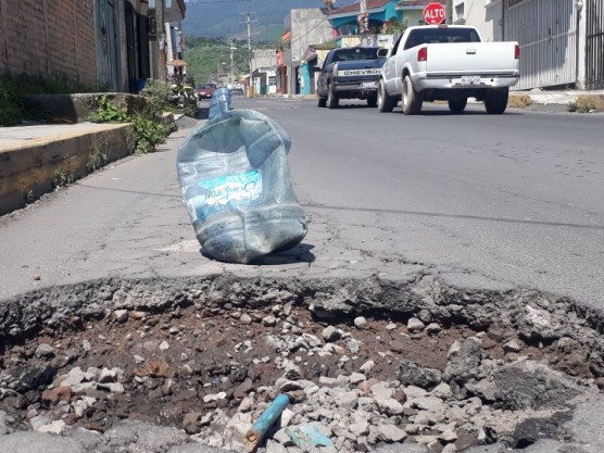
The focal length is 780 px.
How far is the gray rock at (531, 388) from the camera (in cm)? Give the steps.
Edges: (494, 391), (581, 388)
Actual size ≈ 26.3 cm
Size in the image = √((581 − 494)² + (391 − 388)²) = 87 px
Depth = focal length × actual size / size in the image = 780 × 26.3 / 87 = 235.8 cm
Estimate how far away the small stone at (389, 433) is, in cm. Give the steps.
Edges: (376, 433), (407, 433)
Actual size ≈ 7.9 cm
Size in the image = 407 − 376 = 31 px
Depth = focal length × actual size / size in the image = 780 × 7.9 / 31 = 198.8 cm
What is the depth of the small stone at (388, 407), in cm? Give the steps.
Edges: (377, 405), (403, 407)
Actual size ≈ 7.5 cm
Size in the image = √((403 − 377)² + (407 − 405)²) = 26 px
Depth = focal length × actual size / size in the image = 780 × 7.5 / 26 = 225.0 cm
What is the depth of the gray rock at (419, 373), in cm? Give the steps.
Edges: (397, 371), (442, 379)
Actual size ≈ 14.6 cm
Size in the image = √((442 − 397)² + (379 − 371)²) = 46 px
Depth = focal length × actual size / size in the image = 780 × 14.6 / 46 = 247.6 cm
